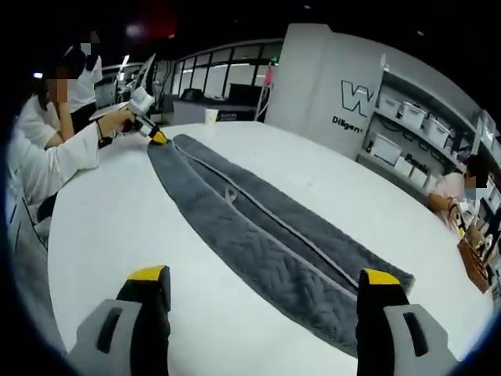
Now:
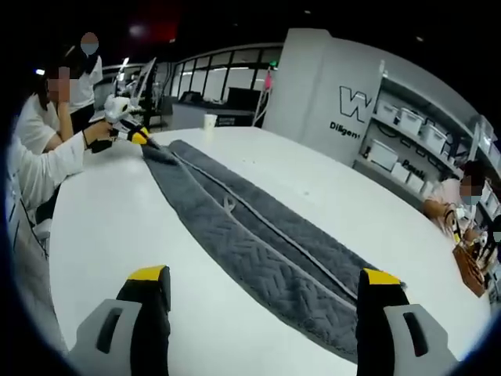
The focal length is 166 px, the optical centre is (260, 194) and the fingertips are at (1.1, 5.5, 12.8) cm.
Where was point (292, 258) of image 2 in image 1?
[296, 250]
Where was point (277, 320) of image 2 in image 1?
[280, 315]
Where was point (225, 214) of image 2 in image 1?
[226, 205]
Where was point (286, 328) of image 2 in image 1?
[289, 323]
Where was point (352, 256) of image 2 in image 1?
[359, 248]
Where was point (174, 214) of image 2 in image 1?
[174, 206]
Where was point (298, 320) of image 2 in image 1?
[303, 315]
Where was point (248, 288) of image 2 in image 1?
[250, 281]
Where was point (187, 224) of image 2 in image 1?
[187, 216]
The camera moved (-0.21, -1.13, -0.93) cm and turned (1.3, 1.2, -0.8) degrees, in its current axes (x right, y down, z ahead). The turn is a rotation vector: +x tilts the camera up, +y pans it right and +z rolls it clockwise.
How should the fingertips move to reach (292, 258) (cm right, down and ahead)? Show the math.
In image 1: (296, 250)
Lens distortion: small
With the camera's turn undone = (296, 250) rotated by (-1.3, -1.2, 0.8) degrees = (292, 254)
Parallax in y = 254 - 258 = -4 px, too small to triangulate
Depth by eye ~ 24.0 cm
Right of the camera ~ 5.0 cm
Down from the camera ~ 9.9 cm
Offset = (right, down, depth) - fingertips = (5.0, 9.9, 24.0) - (1.1, 5.5, 12.8) = (3.9, 4.4, 11.2) cm
Between the fingers? no
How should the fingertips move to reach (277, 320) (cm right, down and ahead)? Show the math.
In image 1: (280, 315)
Lens distortion: too large to triangulate
Depth by eye ~ 15.5 cm
Right of the camera ~ 2.1 cm
Down from the camera ~ 14.9 cm
Offset = (right, down, depth) - fingertips = (2.1, 14.9, 15.5) - (1.1, 5.5, 12.8) = (1.0, 9.4, 2.7) cm
Between the fingers? no
